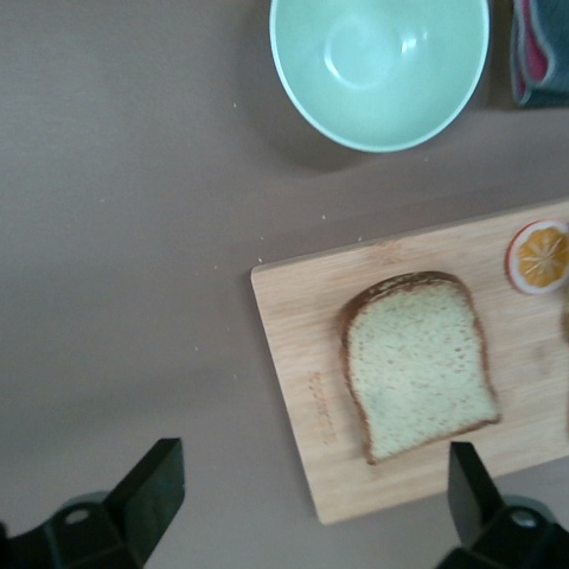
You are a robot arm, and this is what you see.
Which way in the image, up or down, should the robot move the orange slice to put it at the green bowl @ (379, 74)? up
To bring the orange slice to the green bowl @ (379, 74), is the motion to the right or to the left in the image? left
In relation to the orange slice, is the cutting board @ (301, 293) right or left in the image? left
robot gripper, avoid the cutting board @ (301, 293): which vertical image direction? down
